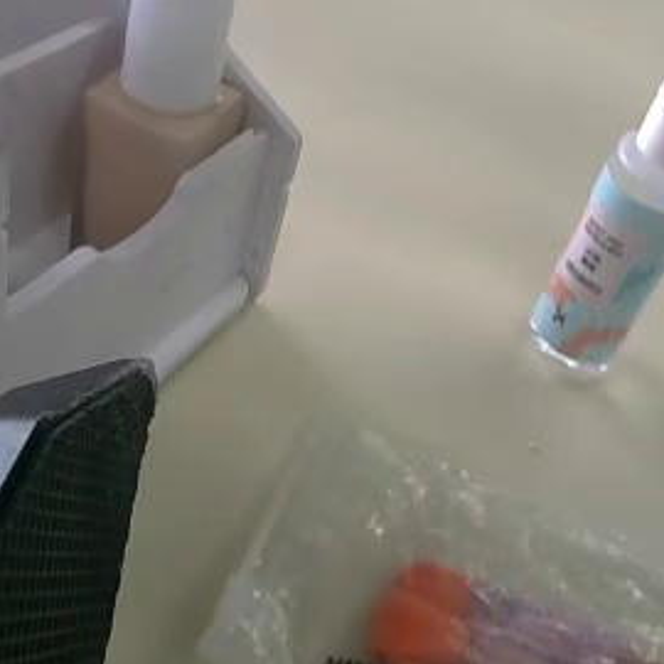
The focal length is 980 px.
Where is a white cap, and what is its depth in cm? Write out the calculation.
Location: (163, 70)
Opposite edges: (132, 1), (229, 14)
Span in the image = √((229 - 132)² + (14 - 1)²) = 98 px
Real span ≈ 2.3 cm
Distance from the camera = focal length · real span / span in the image = 980 · 2.3 / 98 = 23.0 cm
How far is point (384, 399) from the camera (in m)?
0.298
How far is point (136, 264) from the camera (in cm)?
23.4
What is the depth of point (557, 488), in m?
0.288
